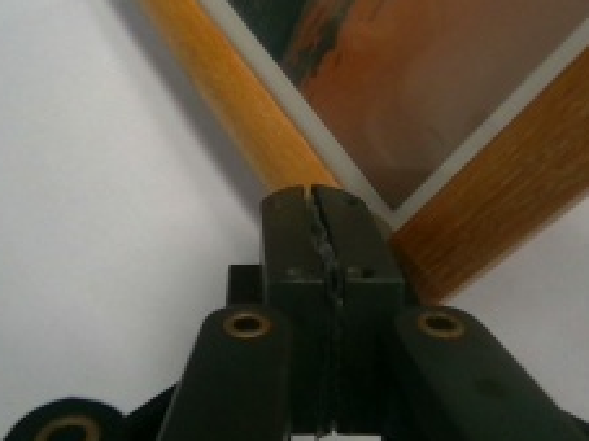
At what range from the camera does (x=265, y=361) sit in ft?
0.200

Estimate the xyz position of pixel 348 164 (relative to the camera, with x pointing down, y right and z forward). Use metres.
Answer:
(-0.009, 0.009, 0.096)

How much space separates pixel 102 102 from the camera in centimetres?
13.5

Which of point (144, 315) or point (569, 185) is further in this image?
point (144, 315)

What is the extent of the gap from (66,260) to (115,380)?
0.027 metres

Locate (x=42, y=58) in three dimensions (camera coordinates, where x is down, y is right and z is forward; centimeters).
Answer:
(-4.1, -6.4, 13.8)

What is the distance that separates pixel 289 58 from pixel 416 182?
4.1 centimetres

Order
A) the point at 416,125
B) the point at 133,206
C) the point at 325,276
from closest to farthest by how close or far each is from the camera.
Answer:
the point at 325,276 < the point at 416,125 < the point at 133,206

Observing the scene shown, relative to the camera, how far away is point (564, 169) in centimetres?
8.0

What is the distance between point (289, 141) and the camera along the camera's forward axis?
102 millimetres

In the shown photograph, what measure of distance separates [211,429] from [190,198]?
0.257ft

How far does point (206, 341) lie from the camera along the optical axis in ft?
0.210

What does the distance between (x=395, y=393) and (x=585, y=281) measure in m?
0.080

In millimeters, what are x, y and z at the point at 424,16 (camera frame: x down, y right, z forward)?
(-33, 21, 92)

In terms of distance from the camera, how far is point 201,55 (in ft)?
0.398

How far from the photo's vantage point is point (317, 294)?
7.2 centimetres

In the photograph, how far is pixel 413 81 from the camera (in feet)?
0.316

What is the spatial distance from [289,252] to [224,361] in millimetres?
21

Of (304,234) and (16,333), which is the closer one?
(304,234)

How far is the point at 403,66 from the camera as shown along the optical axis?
0.318ft

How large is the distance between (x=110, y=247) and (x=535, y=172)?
82 millimetres

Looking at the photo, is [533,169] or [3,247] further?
[3,247]

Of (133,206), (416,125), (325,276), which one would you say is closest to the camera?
(325,276)
